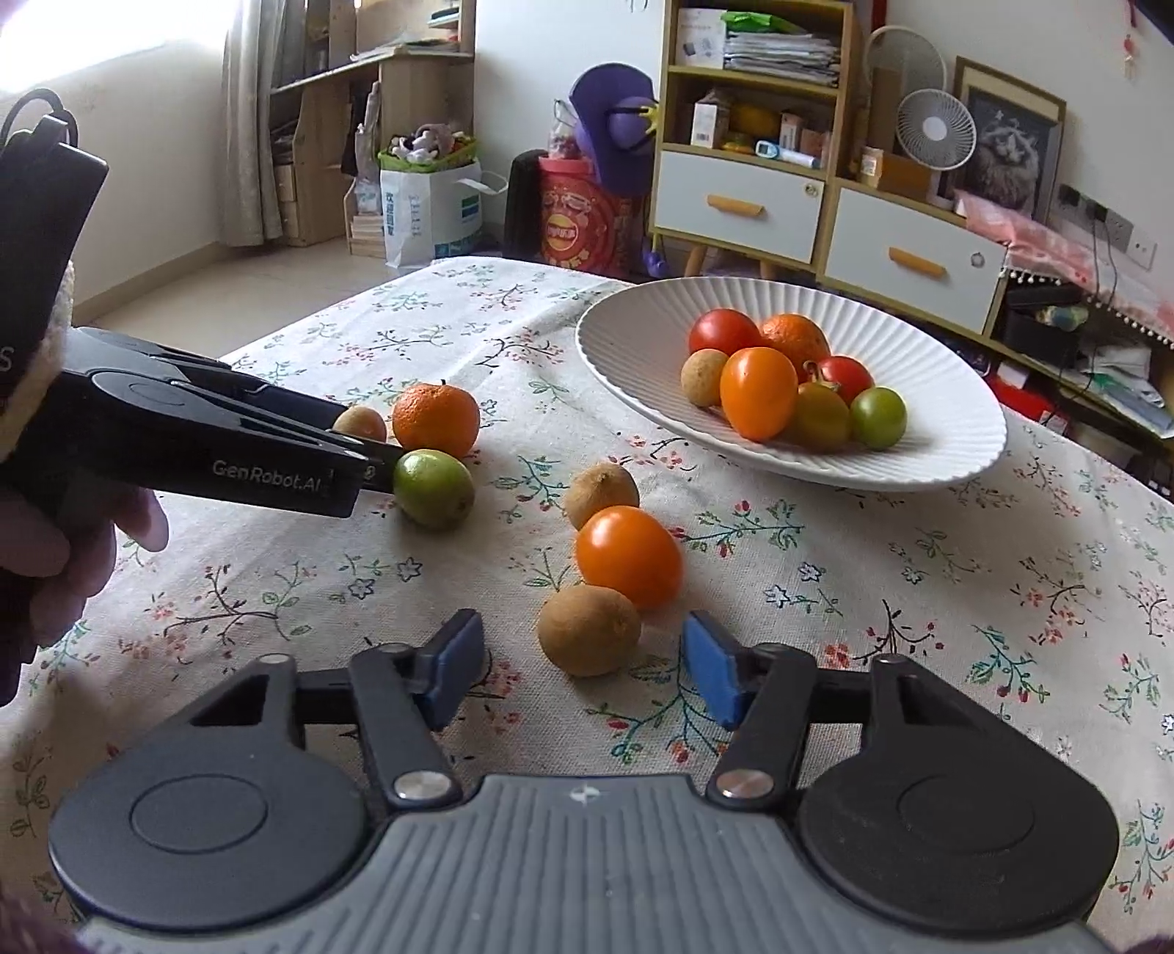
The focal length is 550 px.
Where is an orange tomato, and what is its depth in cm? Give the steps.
Location: (625, 551)
Opposite edges: (580, 529), (681, 579)
Size in pixels = √((681 - 580)² + (579 - 529)²) = 113 px
True size ≈ 3.5 cm
Distance from the camera = focal length · true size / size in pixels = 550 · 3.5 / 113 = 17.0 cm
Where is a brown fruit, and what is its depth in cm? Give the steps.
Location: (588, 627)
Opposite edges: (538, 637), (640, 622)
Size in pixels = √((640 - 538)² + (637 - 622)²) = 103 px
True size ≈ 2.9 cm
Distance from the camera = focal length · true size / size in pixels = 550 · 2.9 / 103 = 15.5 cm
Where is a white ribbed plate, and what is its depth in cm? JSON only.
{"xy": [629, 336], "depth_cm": 26.6}
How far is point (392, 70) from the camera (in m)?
1.20
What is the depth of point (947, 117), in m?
0.72
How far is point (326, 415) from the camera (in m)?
0.22
